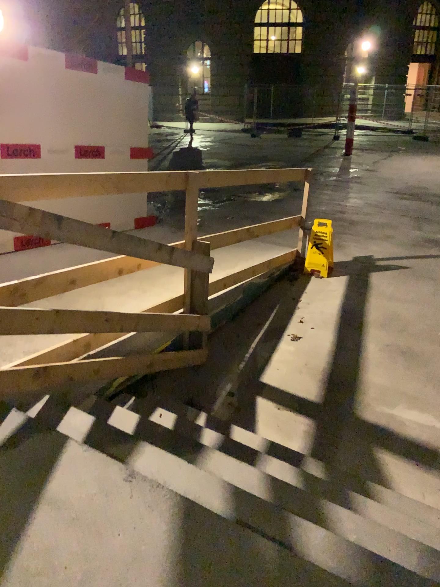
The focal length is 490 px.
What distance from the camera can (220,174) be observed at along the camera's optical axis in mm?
4070

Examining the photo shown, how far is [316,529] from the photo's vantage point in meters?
1.79

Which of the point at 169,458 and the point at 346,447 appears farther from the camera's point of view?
the point at 346,447

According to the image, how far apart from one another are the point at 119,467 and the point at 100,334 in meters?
1.19

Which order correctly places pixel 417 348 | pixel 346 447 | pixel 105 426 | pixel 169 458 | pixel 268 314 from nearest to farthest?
pixel 169 458
pixel 105 426
pixel 346 447
pixel 417 348
pixel 268 314

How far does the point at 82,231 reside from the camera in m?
2.50

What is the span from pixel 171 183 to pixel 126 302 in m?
1.10

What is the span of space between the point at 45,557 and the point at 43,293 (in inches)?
72.6

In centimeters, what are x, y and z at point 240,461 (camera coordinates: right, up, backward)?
(11, -86, -241)

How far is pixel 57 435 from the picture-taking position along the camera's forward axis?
6.63 feet

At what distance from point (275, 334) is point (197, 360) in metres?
0.93

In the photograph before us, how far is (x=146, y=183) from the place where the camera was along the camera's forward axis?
3131 mm

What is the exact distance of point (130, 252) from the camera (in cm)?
286

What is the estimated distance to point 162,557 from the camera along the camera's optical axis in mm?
1487

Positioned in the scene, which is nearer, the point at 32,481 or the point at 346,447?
the point at 32,481

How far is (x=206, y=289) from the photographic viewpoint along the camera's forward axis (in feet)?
13.8

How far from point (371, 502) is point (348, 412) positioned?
3.64 ft

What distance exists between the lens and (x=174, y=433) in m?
2.59

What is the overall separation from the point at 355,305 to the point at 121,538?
3.79 metres

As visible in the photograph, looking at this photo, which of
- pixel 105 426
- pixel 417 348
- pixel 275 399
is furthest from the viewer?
pixel 417 348

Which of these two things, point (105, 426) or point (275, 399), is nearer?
point (105, 426)

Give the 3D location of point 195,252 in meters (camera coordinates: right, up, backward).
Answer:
(-0.18, 0.26, -3.64)

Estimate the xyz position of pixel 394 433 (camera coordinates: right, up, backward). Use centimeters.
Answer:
(116, -97, -321)
